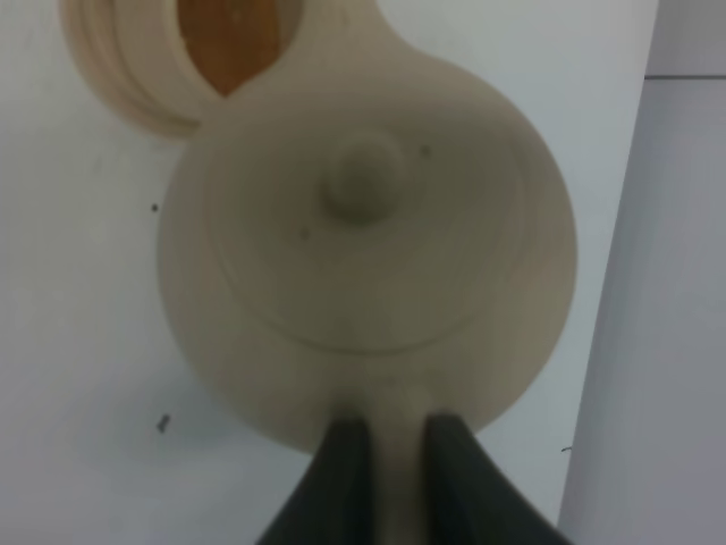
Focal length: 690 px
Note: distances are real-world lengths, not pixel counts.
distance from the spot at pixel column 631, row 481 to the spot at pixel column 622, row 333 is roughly 9 centimeters
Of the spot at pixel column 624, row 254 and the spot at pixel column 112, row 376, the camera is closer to the spot at pixel column 112, row 376.
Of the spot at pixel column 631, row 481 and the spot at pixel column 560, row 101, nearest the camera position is the spot at pixel column 560, row 101.
